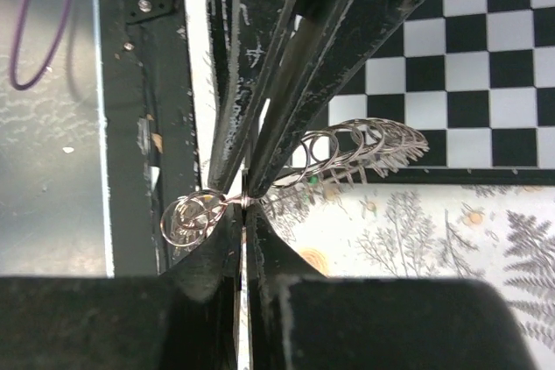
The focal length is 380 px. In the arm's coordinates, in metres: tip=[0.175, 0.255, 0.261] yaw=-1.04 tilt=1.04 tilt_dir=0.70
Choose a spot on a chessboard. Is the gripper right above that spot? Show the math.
Chessboard: pixel (487, 72)
Going straight down, the gripper lands at: (320, 214)
Offset right in the picture ≈ 0.157 m
Offset up in the picture ≈ 0.126 m
Picture right, in the arm's axes = (cos(yaw), sin(yaw)) = (cos(-1.04), sin(-1.04)) = (0.506, -0.862)
Picture up, in the arm's axes = (-sin(yaw), cos(yaw)) = (0.862, 0.506)
Move = offset right × picture right + offset up × picture up = 0.157 × (0.506, -0.862) + 0.126 × (0.862, 0.506) = (0.188, -0.072) m
New position = tip + move = (0.175, 0.255) + (0.188, -0.072) = (0.363, 0.183) m
Length of the move = √(0.188² + (-0.072)²) = 0.201 m
Lined up (within 0.02 m)? 0.201 ≥ 0.02, so no
